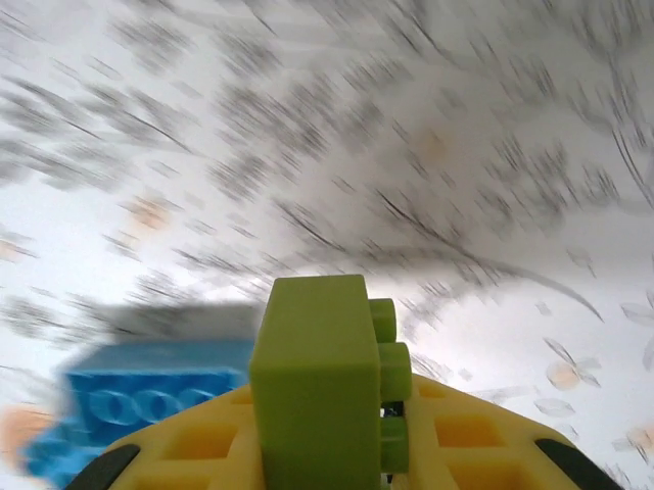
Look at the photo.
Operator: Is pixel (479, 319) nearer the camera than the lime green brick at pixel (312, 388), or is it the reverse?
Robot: The lime green brick at pixel (312, 388)
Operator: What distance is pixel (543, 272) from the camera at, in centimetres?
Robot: 12.6cm
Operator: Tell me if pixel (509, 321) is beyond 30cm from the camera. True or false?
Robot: False
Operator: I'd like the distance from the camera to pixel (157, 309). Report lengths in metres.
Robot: 0.148m
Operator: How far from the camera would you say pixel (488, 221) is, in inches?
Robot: 4.9in
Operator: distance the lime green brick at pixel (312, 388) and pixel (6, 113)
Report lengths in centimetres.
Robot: 15.0cm
